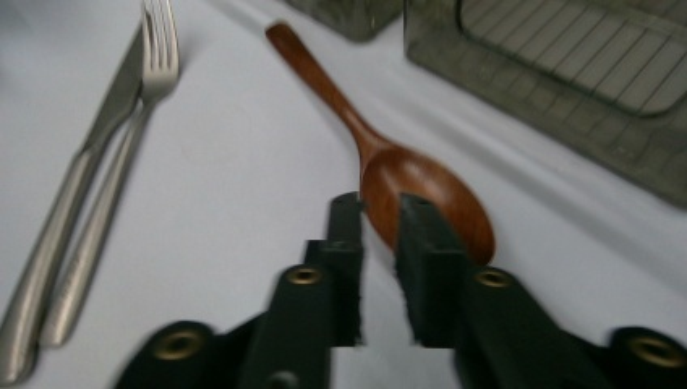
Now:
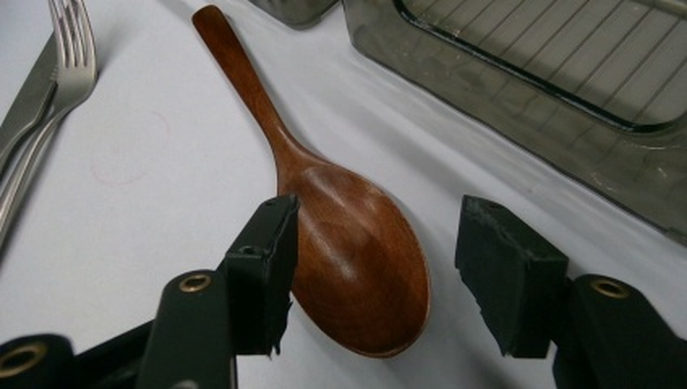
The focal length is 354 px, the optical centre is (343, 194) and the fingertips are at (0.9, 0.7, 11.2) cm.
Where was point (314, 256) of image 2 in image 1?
[394, 216]
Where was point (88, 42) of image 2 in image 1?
[172, 46]
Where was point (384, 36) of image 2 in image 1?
[435, 48]
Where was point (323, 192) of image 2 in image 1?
[399, 169]
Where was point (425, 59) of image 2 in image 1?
[470, 67]
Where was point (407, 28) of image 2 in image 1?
[456, 42]
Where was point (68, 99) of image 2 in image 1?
[155, 94]
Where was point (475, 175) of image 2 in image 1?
[513, 157]
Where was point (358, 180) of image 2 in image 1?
[424, 159]
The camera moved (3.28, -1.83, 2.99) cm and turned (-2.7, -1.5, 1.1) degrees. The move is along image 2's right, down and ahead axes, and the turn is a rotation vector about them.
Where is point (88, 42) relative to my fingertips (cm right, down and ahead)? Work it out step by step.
Same point in image 1: (172, 46)
Lens distortion: small
Corrected for the turn = (172, 46) rotated by (2.7, 1.5, -1.1) degrees = (177, 31)
Disparity in x = 177 − 88 = 89 px
Pixels from centre = 177 − 343 = -166 px
Depth = (focal length × move right − pixels from centre × move ahead) / disparity = (354 × 3.28 − (-166) × 2.99) / 89 = (1161.12 − (-496.34)) / 89 = 1657.46 / 89 = 18.6 cm
Right of the camera = (x − centre x) × depth / focal length = (88 − 343) × 18.6 / 354 = -13.4 cm
Down from the camera = (y − centre y) × depth / focal length = (42 − 194) × 18.6 / 354 = -8.0 cm
From the fingertips = (right, down, depth) − fingertips = (-13.4, -8.0, 18.6) − (0.9, 0.7, 11.2) = (-14.3, -8.7, 7.4) cm
Between the fingers? no
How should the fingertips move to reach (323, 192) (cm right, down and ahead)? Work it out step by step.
Same point in image 1: (399, 169)
Lens distortion: small
Corrected for the turn = (399, 169) rotated by (2.7, 1.5, -1.1) degrees = (408, 151)
Disparity in x = 408 − 323 = 85 px
Pixels from centre = 408 − 343 = 65 px
Depth = (focal length × move right − pixels from centre × move ahead) / disparity = (354 × 3.28 − 65 × 2.99) / 85 = (1161.12 − 194.35) / 85 = 966.77 / 85 = 11.4 cm
Right of the camera = (x − centre x) × depth / focal length = (323 − 343) × 11.4 / 354 = -0.6 cm
Down from the camera = (y − centre y) × depth / focal length = (192 − 194) × 11.4 / 354 = -0.1 cm
From the fingertips = (right, down, depth) − fingertips = (-0.6, -0.1, 11.4) − (0.9, 0.7, 11.2) = (-1.5, -0.8, 0.2) cm
Between the fingers? yes
